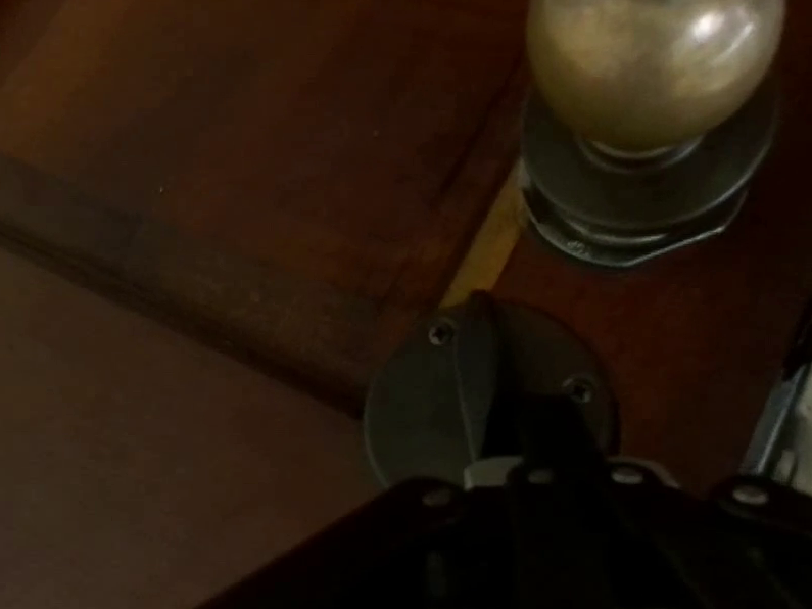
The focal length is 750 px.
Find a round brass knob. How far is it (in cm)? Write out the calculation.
Pixel: (653, 47)
Edge pixels: (531, 65), (769, 65)
Apparent size = 769 - 531 = 238 px
Physical size ≈ 4.8 cm
Distance from the camera = focal length * physical size / apparent size = 750 * 4.8 / 238 = 15.1 cm
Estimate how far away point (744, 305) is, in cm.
19.0
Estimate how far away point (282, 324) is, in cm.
23.9
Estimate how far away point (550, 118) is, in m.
0.197
